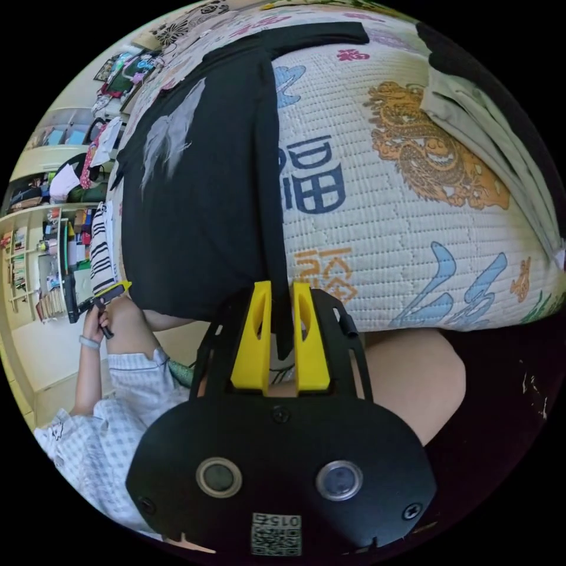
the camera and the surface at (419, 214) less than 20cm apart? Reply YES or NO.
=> YES
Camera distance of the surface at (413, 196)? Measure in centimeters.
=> 12.0
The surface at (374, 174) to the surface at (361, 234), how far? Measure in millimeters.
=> 68
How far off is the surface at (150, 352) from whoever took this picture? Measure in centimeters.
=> 40.3
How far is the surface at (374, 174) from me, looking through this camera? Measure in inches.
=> 5.2
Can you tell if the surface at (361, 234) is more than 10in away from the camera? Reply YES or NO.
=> NO
